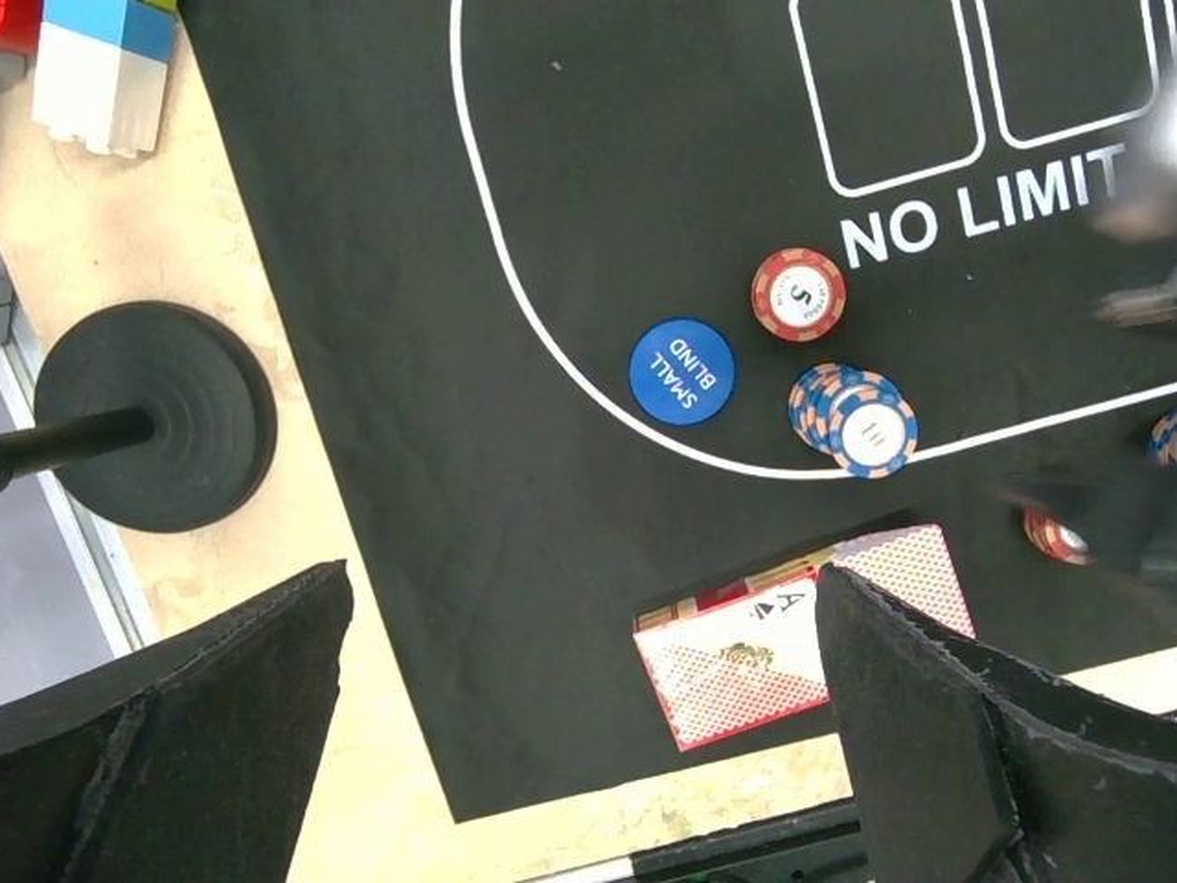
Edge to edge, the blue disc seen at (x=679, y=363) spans 5 centimeters.
